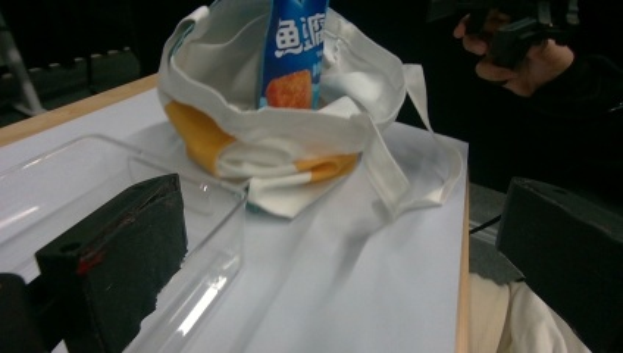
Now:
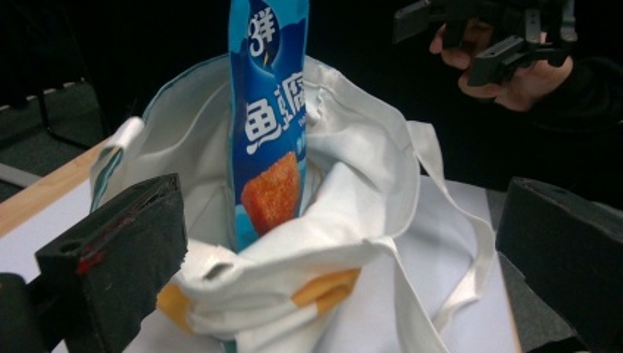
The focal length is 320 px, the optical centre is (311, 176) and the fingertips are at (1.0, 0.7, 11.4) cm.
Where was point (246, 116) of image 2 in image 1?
[278, 29]
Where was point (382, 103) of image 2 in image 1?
[386, 52]
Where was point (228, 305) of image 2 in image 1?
[247, 156]
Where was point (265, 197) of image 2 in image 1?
[283, 99]
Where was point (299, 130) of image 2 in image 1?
[316, 58]
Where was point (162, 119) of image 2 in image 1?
[217, 23]
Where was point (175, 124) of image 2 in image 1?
[225, 31]
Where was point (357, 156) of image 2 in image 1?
[360, 91]
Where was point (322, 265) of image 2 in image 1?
[319, 144]
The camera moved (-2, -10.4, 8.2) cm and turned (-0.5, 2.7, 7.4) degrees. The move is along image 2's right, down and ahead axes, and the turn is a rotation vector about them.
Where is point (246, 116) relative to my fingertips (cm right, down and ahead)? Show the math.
Match in image 1: (278, 29)
Lens distortion: small
Without the rotation = (278, 29) rotated by (0.5, -2.7, -7.4) degrees = (243, 31)
Shift in y = 31 - 116 = -85 px
Pixels from centre = 31 - 176 = -145 px
Depth = (focal length × move down - pixels from centre × move ahead) / shift = (320 × (-10.4) - (-145) × 8.2) / (-85) = (-3328 - (-1189)) / (-85) = -2139 / (-85) = 25.2 cm
Right of the camera = (x - centre x) × depth / focal length = (246 - 311) × 25.2 / 320 = -5.1 cm
Down from the camera = (y - centre y) × depth / focal length = (116 - 176) × 25.2 / 320 = -4.7 cm
Offset = (right, down, depth) - fingertips = (-5.1, -4.7, 25.2) - (1.0, 0.7, 11.4) = (-6.1, -5.4, 13.8) cm
If I closed now, would that point be between the fingertips? no
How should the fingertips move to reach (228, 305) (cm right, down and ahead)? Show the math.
Match in image 1: (247, 156)
Lens distortion: small
Without the rotation = (247, 156) rotated by (0.5, -2.7, -7.4) degrees = (229, 162)
Shift in y = 162 - 305 = -143 px
Pixels from centre = 162 - 176 = -14 px
Depth = (focal length × move down - pixels from centre × move ahead) / shift = (320 × (-10.4) - (-14) × 8.2) / (-143) = (-3328 - (-114.8)) / (-143) = -3213.2 / (-143) = 22.5 cm
Right of the camera = (x - centre x) × depth / focal length = (228 - 311) × 22.5 / 320 = -5.8 cm
Down from the camera = (y - centre y) × depth / focal length = (305 - 176) × 22.5 / 320 = 9.1 cm
Offset = (right, down, depth) - fingertips = (-5.8, 9.1, 22.5) - (1.0, 0.7, 11.4) = (-6.8, 8.4, 11.1) cm
If I closed now, would that point be between the fingertips? no
